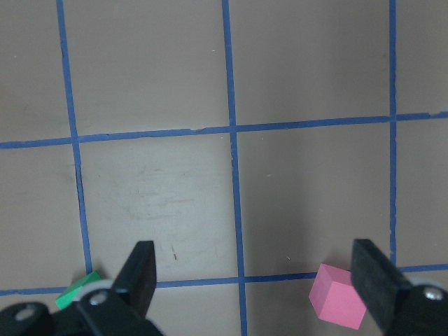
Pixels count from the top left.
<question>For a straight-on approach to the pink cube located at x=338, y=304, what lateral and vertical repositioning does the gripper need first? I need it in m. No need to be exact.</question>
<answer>right 0.13 and down 0.21</answer>
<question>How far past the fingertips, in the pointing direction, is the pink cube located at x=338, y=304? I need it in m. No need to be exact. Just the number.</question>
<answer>0.26</answer>
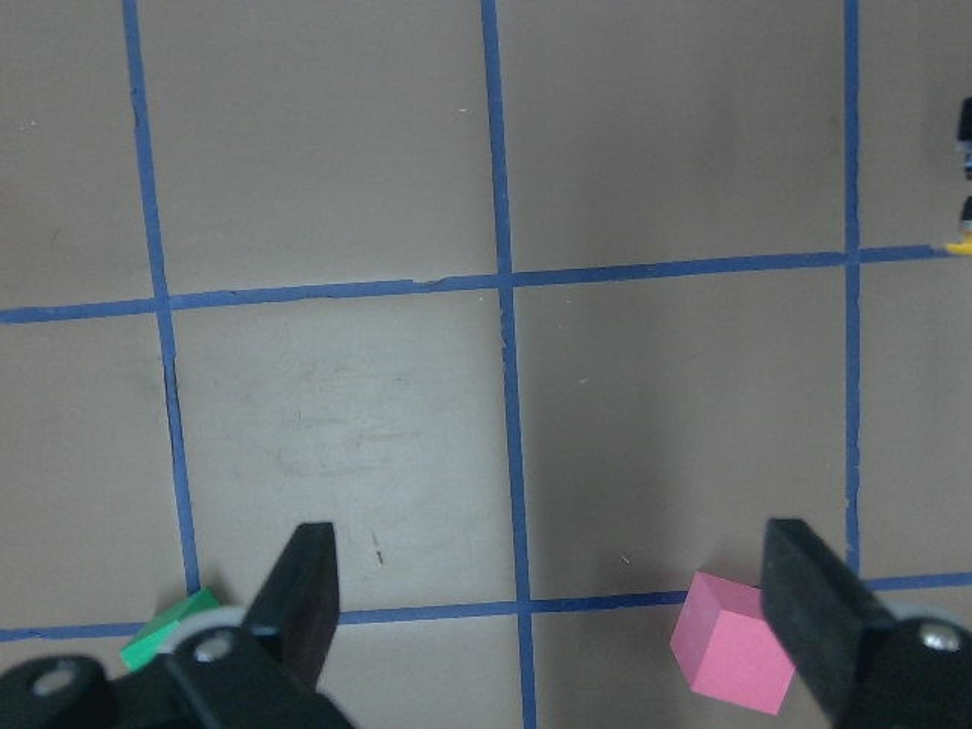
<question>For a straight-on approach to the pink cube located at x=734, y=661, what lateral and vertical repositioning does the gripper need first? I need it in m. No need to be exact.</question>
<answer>right 0.13 and down 0.21</answer>
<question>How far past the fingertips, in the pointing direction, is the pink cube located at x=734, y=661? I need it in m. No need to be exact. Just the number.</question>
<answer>0.26</answer>
